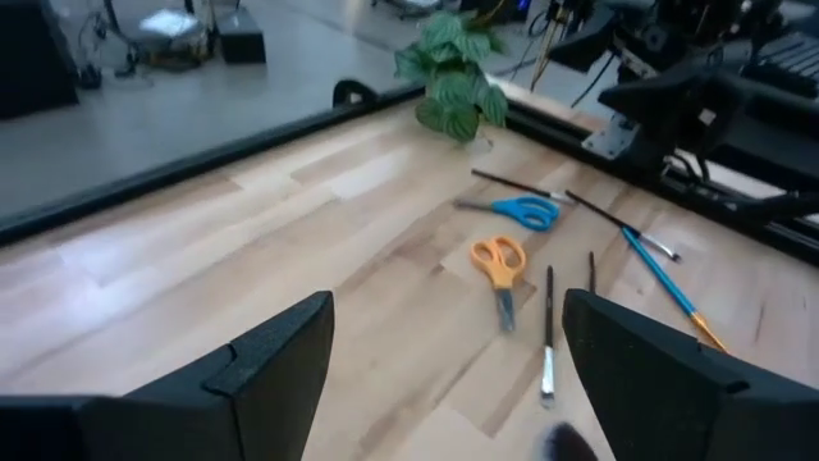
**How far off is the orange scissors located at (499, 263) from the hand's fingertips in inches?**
around 12.2in

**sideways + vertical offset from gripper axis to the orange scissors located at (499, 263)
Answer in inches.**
2.9in right, 4.4in down

